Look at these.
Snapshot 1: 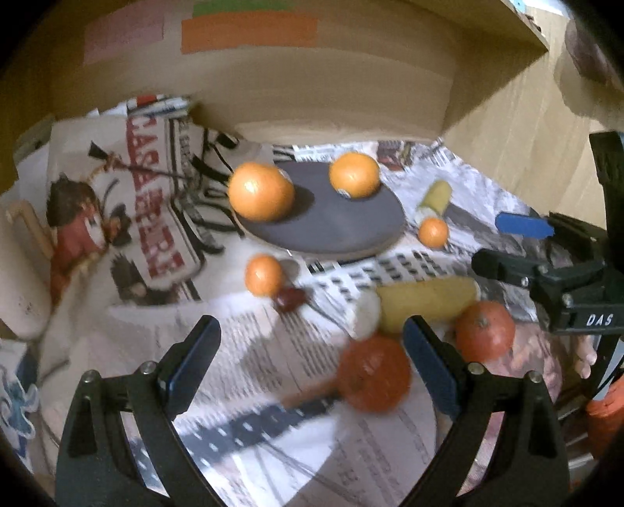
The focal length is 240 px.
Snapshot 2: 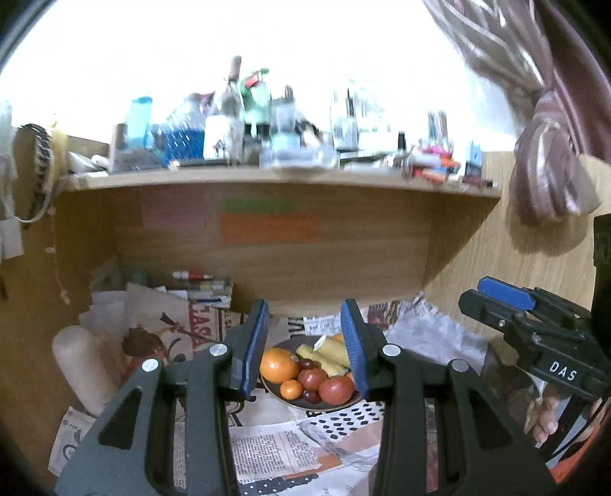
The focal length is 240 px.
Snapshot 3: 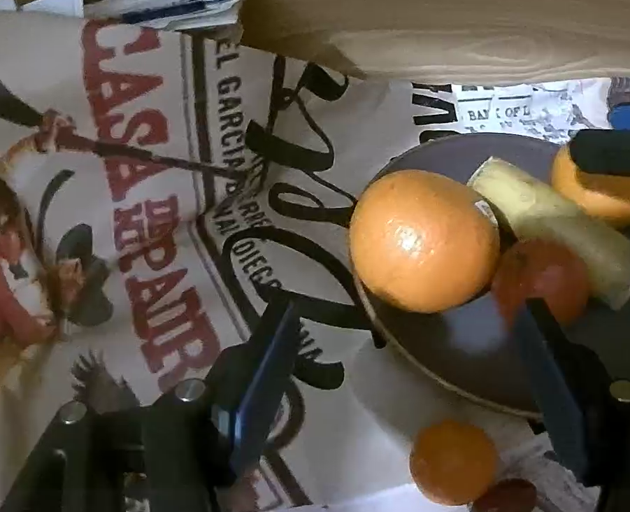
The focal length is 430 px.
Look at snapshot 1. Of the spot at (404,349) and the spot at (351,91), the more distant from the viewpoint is the spot at (351,91).
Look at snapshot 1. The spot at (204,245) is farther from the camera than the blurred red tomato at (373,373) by 114 mm.
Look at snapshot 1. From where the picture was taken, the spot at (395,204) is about 275 mm away.
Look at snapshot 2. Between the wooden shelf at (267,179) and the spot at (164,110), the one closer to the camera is the wooden shelf at (267,179).
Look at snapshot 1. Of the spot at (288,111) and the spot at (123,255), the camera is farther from the spot at (288,111).
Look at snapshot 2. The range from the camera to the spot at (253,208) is 461 mm.
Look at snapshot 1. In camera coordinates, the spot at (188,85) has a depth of 261 mm.
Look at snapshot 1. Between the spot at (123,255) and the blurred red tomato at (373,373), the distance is 256 mm.
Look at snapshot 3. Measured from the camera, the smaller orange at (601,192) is 189 mm away.
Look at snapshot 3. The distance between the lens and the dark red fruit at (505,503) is 128 mm.
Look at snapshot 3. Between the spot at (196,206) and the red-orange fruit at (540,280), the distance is 175 mm.
